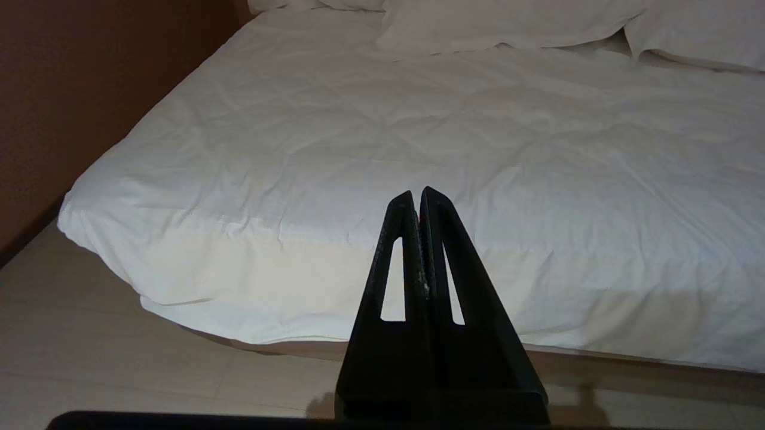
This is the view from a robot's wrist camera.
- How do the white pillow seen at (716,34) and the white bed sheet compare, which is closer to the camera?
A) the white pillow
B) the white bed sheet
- B) the white bed sheet
